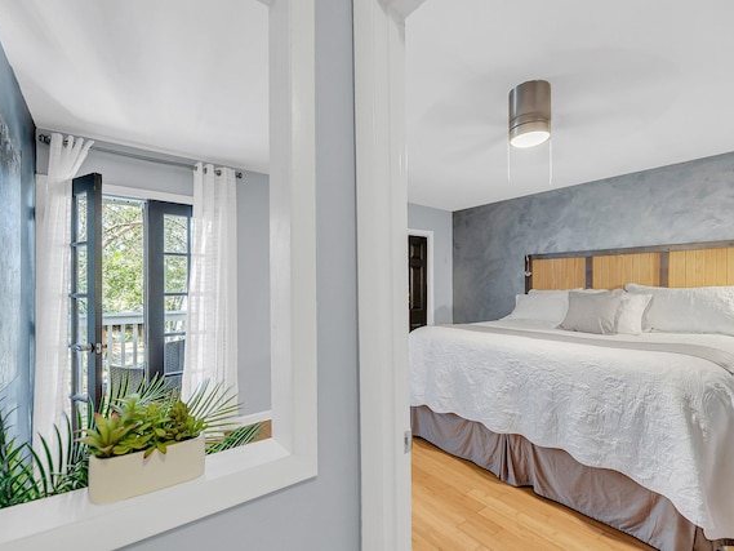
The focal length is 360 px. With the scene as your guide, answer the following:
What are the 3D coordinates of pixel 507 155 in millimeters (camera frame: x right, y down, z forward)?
(1183, -1011, 3071)

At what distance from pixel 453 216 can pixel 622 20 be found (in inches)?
150

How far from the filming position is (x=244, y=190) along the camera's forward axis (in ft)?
10.9

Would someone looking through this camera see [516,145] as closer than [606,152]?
Yes

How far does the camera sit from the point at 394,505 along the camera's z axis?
2.83ft

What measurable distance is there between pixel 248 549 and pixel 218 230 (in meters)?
2.70

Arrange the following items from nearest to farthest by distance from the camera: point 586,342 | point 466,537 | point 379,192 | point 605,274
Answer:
1. point 379,192
2. point 466,537
3. point 586,342
4. point 605,274

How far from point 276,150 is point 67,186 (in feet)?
7.56

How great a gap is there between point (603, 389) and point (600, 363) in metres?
0.14

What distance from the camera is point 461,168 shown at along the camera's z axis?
339 cm

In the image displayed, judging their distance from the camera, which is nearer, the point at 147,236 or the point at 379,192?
the point at 379,192

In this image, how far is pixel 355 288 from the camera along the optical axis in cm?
90

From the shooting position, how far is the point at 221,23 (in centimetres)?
147

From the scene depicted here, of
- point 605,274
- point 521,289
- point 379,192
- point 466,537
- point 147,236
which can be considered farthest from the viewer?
point 521,289

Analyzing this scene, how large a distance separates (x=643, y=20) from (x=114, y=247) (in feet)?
15.1

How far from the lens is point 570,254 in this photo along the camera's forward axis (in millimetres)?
4002

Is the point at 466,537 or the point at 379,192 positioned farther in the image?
the point at 466,537

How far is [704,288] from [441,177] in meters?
2.33

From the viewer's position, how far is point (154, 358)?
2.94m

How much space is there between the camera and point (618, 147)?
9.54ft

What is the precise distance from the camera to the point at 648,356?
1885 mm

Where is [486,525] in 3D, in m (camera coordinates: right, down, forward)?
(0.64, 1.34, 1.94)

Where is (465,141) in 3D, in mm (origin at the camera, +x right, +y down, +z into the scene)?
(738, -1013, 2746)
